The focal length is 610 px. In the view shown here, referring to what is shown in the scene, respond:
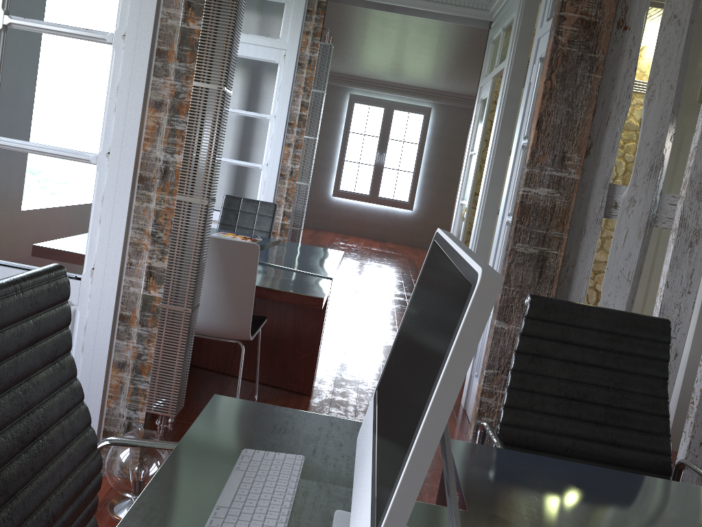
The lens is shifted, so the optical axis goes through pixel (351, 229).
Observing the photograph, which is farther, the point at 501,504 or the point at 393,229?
the point at 393,229

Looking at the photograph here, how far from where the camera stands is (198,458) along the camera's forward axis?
1.09 m

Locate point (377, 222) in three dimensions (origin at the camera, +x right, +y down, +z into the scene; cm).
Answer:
(52, -13, 1186)

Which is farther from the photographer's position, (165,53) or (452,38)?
(452,38)

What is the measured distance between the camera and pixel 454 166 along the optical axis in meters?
11.7

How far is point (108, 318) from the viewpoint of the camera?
2.23m

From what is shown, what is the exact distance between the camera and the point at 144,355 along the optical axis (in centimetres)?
222

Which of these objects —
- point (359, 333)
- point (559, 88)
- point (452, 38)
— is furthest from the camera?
point (452, 38)

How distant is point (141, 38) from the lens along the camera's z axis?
213 cm

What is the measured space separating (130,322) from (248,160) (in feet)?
11.7

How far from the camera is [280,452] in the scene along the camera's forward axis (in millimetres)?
1170

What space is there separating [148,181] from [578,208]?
1499 millimetres

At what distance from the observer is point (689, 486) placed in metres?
1.35

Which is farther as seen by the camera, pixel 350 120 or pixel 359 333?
pixel 350 120

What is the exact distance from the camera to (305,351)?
339 cm

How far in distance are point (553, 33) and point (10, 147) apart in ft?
6.36

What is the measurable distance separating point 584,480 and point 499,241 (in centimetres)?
229

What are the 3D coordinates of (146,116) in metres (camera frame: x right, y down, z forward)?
(-0.73, -0.40, 2.17)

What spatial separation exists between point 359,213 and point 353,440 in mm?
10606

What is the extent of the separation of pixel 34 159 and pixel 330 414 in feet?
6.21

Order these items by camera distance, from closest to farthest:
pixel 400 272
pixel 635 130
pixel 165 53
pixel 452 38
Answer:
1. pixel 165 53
2. pixel 635 130
3. pixel 452 38
4. pixel 400 272

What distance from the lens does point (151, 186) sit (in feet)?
7.09

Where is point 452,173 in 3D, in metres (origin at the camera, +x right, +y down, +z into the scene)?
(1.96, -1.08, 11.70)
